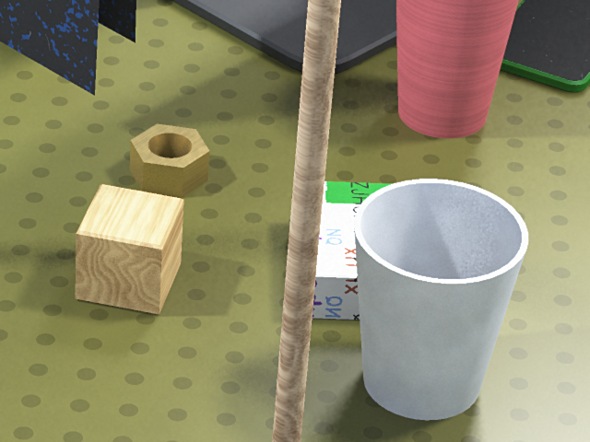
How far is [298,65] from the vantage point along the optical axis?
1435 millimetres

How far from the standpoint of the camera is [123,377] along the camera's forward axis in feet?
3.944

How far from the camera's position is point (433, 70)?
136.1 cm

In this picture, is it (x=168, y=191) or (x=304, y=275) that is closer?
(x=304, y=275)

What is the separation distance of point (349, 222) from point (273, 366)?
100mm

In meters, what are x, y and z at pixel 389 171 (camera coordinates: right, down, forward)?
(0.053, -0.028, 1.362)

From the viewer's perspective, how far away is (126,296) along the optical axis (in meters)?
1.239

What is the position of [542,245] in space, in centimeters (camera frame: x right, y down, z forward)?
(13.5, 1.3, 131.5)

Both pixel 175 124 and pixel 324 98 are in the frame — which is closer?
pixel 324 98

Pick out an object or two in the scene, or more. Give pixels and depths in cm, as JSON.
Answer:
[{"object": "nut", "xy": [169, 160], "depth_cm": 132.0}, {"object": "cup", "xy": [428, 318], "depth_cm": 114.1}]

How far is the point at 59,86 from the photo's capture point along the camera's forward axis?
55.49 inches

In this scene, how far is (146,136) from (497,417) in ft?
0.894

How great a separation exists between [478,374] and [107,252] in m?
0.199

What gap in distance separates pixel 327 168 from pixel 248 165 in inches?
1.76

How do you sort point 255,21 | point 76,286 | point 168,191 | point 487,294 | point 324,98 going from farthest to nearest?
point 255,21
point 168,191
point 76,286
point 487,294
point 324,98

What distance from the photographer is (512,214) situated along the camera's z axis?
1.173m

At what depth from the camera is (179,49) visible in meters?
1.450

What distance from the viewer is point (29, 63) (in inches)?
56.18
